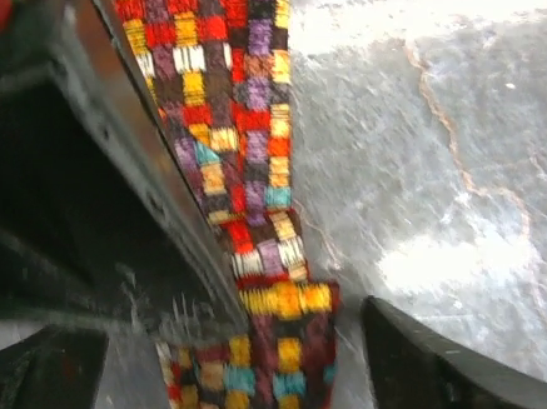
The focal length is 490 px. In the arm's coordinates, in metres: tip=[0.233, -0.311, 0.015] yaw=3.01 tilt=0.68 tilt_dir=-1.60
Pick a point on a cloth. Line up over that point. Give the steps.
Cloth: pixel (203, 11)
Spot straight below the gripper: (234, 312)
Gap right in the picture: about -0.007 m
Gap up in the picture: about 0.084 m
Picture right, in the arm's axes = (cos(yaw), sin(yaw)) = (cos(3.01), sin(3.01)) = (-0.991, 0.131)
Picture up, in the arm's axes = (-sin(yaw), cos(yaw)) = (-0.131, -0.991)
Move = gap right * picture right + gap up * picture up = -0.007 * (-0.991, 0.131) + 0.084 * (-0.131, -0.991) = (-0.004, -0.084) m
Target = tip + move = (0.233, -0.311) + (-0.004, -0.084) = (0.229, -0.395) m
Length of the move = sqrt((-0.004)^2 + (-0.084)^2) = 0.084 m
Lined up before moving (within 0.02 m)? 0.084 >= 0.02, so no
